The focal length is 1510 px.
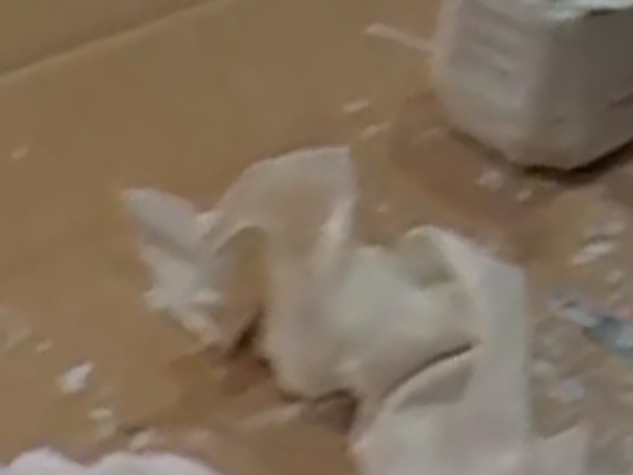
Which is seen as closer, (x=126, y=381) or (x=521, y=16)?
(x=126, y=381)

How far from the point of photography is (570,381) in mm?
551

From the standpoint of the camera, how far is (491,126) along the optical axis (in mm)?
638

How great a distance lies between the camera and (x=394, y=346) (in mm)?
477

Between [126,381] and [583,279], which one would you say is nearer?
[126,381]

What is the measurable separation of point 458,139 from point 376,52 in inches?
2.83

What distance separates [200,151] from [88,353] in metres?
0.12

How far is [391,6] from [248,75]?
0.300 ft

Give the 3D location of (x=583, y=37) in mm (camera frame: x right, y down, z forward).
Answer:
(101, -76, 586)

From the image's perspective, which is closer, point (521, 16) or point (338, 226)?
point (338, 226)

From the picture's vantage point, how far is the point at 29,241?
572mm

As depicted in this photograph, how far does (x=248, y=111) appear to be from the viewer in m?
0.65

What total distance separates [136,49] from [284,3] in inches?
3.19

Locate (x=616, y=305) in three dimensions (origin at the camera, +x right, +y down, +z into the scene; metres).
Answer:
(0.114, 0.026, 0.587)

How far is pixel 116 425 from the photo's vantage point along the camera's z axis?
1.655ft

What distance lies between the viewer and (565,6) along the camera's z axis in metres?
0.58

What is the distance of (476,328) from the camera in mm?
475

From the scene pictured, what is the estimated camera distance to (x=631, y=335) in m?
0.58

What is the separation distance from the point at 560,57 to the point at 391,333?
0.562 ft

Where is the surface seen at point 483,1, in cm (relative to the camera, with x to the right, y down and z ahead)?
(6.5, -9.3, 60.0)

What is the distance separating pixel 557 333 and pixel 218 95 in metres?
0.19
